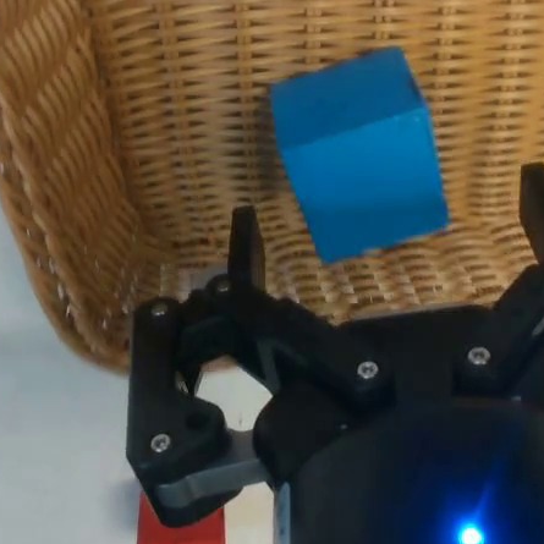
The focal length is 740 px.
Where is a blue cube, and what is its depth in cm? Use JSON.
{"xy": [360, 150], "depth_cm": 24.1}
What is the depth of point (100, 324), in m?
0.292
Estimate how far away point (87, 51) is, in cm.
26.3
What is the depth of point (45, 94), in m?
0.242
